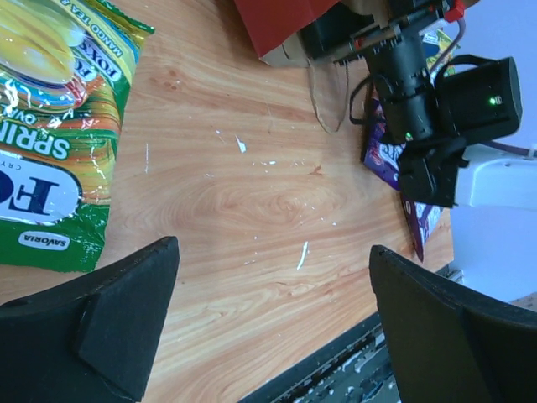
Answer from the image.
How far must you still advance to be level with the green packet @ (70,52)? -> 9.4 cm
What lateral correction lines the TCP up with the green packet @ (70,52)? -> left by 11.3 cm
